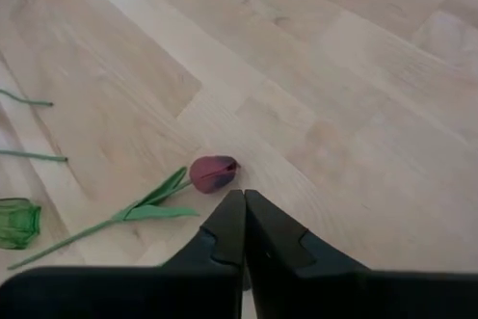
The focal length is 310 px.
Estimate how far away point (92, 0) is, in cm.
45.6
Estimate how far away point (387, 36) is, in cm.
27.0
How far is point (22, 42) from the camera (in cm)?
50.7
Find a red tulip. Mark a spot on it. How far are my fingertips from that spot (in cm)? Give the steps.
Where the fingertips would meet: at (247, 200), depth ≈ 10.9 cm
Red tulip: at (214, 173), depth ≈ 27.4 cm
Ahead = object depth − fingertip depth = 27.4 − 10.9 = 16.5 cm
Right of the fingertips ≈ -1.3 cm
Down from the fingertips ≈ 0.5 cm
Total distance = √(ahead² + right² + down²) = √(16.5² + (-1.3)² + 0.5²) = 16.6 cm
